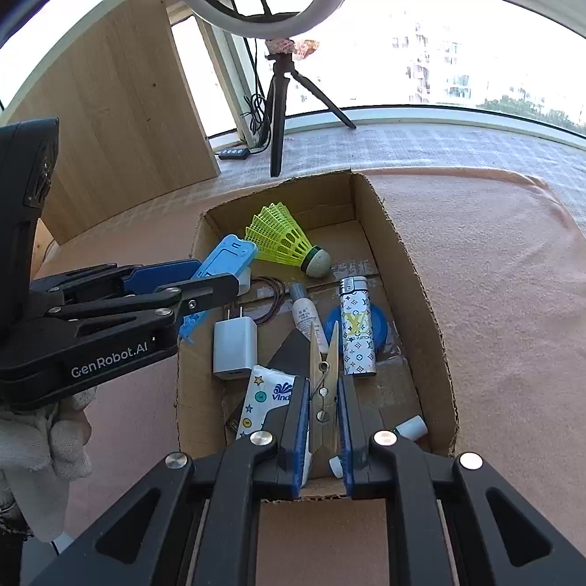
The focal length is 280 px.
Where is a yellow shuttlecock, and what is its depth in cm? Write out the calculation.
Position in the image: (283, 241)
Edge pixels: (255, 215), (311, 276)
Size in the image = sqrt((311 - 255)^2 + (276 - 215)^2) = 83 px
Actual size ≈ 7.5 cm
Depth = focal length * actual size / size in the image = 280 * 7.5 / 83 = 25.3 cm
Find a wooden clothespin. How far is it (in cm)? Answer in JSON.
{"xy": [323, 383], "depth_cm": 11.6}
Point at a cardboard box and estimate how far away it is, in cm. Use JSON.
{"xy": [415, 289], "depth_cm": 17.9}
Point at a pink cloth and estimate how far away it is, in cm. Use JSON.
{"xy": [524, 293], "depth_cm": 22.1}
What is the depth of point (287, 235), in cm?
23.8
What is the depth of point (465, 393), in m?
0.192
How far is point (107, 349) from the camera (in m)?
0.075
